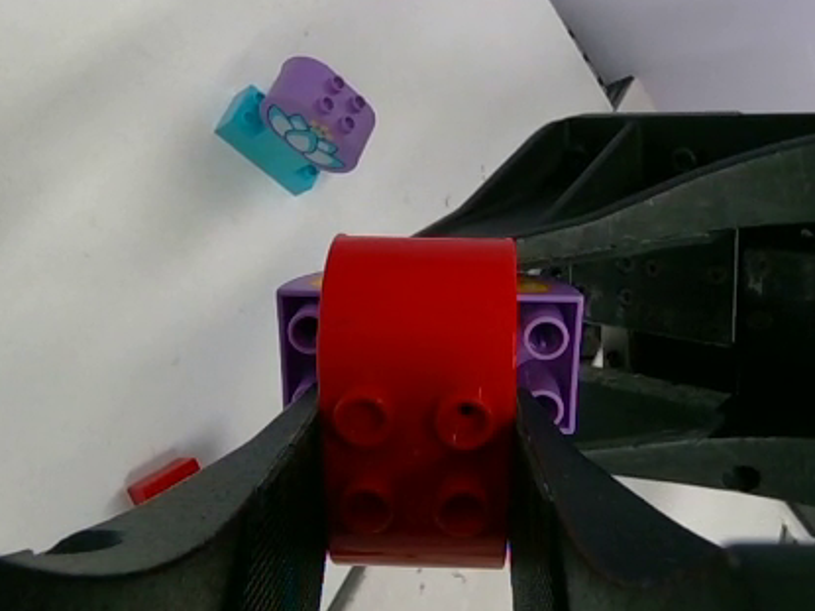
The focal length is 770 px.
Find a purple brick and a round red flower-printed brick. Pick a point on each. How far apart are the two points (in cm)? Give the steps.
Purple brick: at (546, 358), depth ~ 14.9 cm
Round red flower-printed brick: at (417, 417), depth ~ 12.2 cm
Gap in the image plane ~ 2.5 cm
Depth gap = 14.9 - 12.2 = 2.7 cm
Total distance = sqrt(gap in the image plane**2 + depth gap**2) = sqrt(2.5**2 + 2.7**2) = 3.7 cm
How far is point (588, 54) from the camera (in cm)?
80.2
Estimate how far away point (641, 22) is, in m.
0.754
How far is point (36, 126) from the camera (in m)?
0.381
